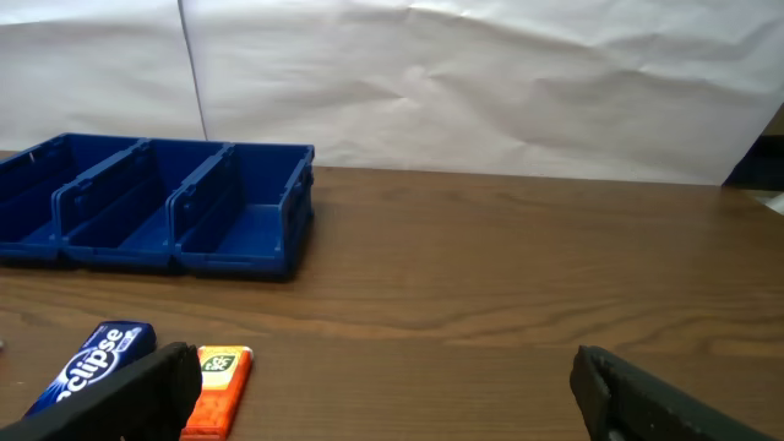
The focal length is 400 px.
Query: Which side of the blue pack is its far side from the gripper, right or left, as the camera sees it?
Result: left
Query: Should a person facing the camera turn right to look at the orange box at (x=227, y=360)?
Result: yes
